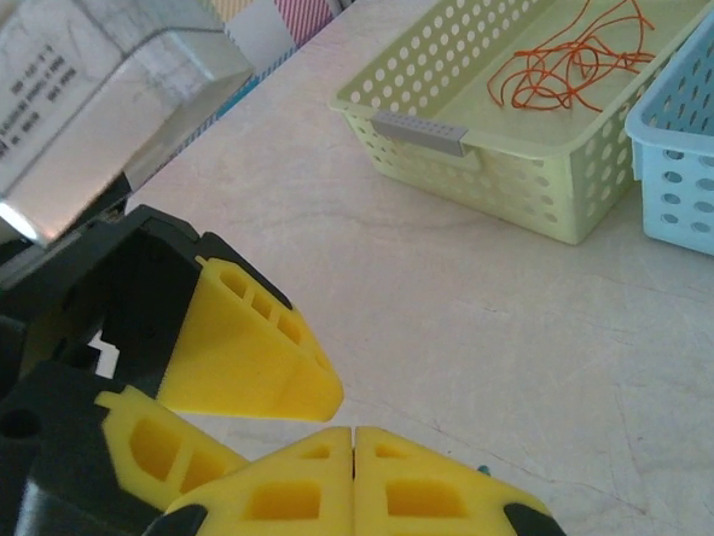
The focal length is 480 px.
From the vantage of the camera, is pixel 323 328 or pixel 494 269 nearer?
pixel 494 269

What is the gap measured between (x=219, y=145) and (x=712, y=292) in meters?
0.53

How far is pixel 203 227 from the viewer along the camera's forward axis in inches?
19.29

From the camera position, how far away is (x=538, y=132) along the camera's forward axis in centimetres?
36.9

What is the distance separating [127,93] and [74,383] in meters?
0.05

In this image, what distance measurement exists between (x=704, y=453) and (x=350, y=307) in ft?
0.69

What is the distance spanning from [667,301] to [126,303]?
0.842 ft

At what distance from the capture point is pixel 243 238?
0.45 meters

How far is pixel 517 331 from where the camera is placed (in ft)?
0.90

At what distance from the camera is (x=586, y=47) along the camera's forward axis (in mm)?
405

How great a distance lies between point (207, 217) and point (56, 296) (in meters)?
0.42

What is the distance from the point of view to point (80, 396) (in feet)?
0.28

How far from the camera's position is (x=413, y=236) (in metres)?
0.36

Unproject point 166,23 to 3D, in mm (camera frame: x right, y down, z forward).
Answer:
(-27, -35, 67)

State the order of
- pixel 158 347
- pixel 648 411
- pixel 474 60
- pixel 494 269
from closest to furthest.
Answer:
1. pixel 158 347
2. pixel 648 411
3. pixel 494 269
4. pixel 474 60

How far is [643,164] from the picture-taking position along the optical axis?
23.6cm

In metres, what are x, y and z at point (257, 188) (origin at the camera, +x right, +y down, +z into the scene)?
(-0.103, -0.082, 0.494)

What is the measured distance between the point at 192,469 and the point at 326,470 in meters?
0.03

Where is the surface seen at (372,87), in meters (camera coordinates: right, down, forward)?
(0.013, -0.147, 0.388)

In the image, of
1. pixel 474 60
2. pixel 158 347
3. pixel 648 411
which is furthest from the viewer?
pixel 474 60

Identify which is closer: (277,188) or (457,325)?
(457,325)

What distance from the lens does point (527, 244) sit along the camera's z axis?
1.018 feet

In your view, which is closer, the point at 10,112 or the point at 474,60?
the point at 10,112
